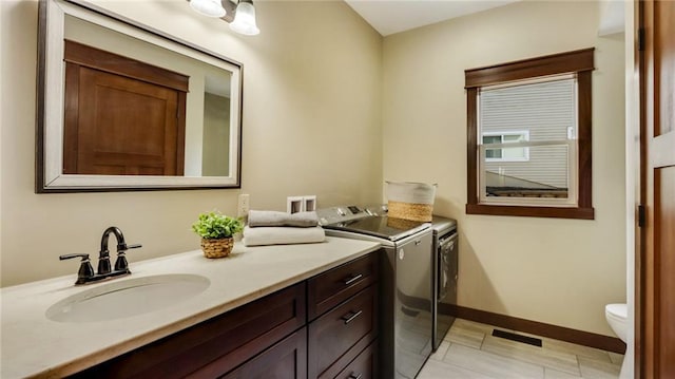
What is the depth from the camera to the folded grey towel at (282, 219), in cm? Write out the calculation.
Edge pixels: (247, 218), (317, 218)
Actual size parallel to the image plane ≈ 37.6 cm
Size in the image = 317 - 247 = 70 px
Focal length ≈ 310 px
Depth = focal length · actual size / size in the image = 310 · 37.6 / 70 = 166.5 cm
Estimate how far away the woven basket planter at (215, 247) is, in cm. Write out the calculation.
Edge pixels: (200, 245), (234, 243)
Actual size parallel to the image plane ≈ 14.4 cm
Size in the image = √((234 - 200)² + (245 - 243)²) = 34 px
Depth = focal length · actual size / size in the image = 310 · 14.4 / 34 = 131.3 cm
